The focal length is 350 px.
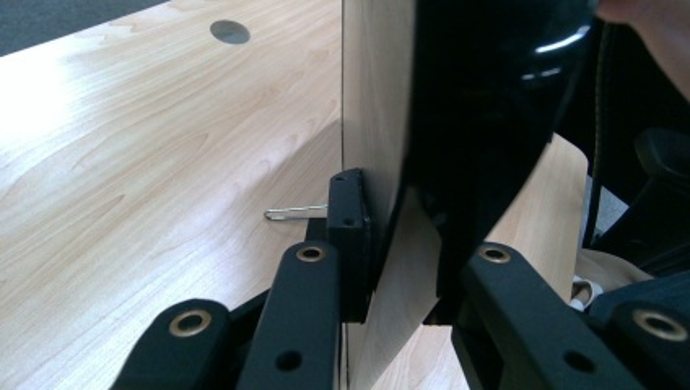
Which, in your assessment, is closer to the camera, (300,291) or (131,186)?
(300,291)

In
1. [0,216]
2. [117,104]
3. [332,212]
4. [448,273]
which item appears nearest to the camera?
[448,273]

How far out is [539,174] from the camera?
1.609ft

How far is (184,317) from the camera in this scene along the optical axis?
0.061 m

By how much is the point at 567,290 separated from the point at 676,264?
0.232 metres

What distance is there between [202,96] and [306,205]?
167 mm

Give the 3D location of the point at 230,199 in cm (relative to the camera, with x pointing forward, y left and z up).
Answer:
(32.2, 10.4, -0.3)

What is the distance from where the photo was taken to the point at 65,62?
1.138 feet

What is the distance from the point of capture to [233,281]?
0.928 ft

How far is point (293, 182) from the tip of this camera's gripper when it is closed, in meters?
0.251

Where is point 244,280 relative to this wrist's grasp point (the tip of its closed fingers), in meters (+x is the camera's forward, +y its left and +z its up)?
(0.175, 0.091, -0.067)

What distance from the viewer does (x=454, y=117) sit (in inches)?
1.75

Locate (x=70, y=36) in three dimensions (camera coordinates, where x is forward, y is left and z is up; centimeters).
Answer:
(36.6, 28.6, 16.6)

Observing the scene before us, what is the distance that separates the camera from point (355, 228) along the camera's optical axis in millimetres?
81

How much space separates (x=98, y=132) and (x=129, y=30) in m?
0.155

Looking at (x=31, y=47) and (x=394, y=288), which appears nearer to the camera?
(x=394, y=288)

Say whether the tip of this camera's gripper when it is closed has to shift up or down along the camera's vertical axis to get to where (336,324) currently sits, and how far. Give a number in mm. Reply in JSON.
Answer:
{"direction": "down", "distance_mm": 19}

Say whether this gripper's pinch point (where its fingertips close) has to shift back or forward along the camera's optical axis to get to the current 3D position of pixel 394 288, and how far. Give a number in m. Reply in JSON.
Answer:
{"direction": "back", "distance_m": 0.037}

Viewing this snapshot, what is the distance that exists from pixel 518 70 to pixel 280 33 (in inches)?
19.68

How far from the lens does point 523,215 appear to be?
435 millimetres

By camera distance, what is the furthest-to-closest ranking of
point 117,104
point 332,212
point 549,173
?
point 549,173, point 117,104, point 332,212

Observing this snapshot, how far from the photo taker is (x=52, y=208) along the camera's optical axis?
27.0 cm

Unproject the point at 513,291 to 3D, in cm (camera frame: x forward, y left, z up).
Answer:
(6.5, -3.1, -1.8)

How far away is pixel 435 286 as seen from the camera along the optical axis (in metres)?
0.069

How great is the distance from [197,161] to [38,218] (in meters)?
0.125

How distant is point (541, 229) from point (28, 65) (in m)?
0.573
